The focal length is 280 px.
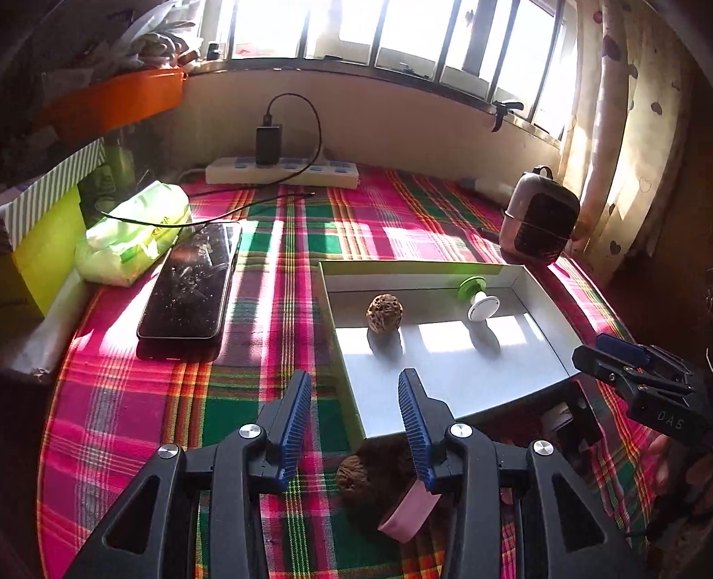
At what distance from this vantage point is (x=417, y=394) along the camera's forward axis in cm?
9.7

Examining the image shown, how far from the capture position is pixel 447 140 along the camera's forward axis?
0.541 metres

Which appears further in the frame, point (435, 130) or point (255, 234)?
point (435, 130)

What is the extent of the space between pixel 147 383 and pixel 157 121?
0.456 m

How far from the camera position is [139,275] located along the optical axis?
0.215m

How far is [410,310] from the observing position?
0.251m

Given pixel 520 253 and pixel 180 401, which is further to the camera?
pixel 520 253

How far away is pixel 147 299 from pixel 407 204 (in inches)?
15.21

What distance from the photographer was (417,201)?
0.464 metres

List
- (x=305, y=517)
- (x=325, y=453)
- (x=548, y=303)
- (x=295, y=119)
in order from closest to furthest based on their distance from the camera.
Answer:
(x=305, y=517)
(x=325, y=453)
(x=548, y=303)
(x=295, y=119)

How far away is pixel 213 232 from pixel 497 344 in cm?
31.3

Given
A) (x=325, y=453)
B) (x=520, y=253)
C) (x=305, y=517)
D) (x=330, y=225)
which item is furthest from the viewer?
(x=520, y=253)

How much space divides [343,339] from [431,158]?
0.516 metres

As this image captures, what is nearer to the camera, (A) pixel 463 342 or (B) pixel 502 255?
(A) pixel 463 342

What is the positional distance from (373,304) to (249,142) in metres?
0.455

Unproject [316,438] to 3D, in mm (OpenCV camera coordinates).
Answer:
(-25, 92, 156)

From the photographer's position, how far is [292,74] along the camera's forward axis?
0.409 m

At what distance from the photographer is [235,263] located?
0.257 m

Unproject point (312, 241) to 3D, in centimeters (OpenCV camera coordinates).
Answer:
(-4.9, -5.4, 30.8)

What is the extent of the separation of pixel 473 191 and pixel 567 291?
306 millimetres

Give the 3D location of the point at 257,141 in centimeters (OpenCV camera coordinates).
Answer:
(-15.8, -24.0, 38.8)

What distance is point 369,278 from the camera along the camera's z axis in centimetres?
25.2

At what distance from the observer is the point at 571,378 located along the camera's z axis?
0.182m
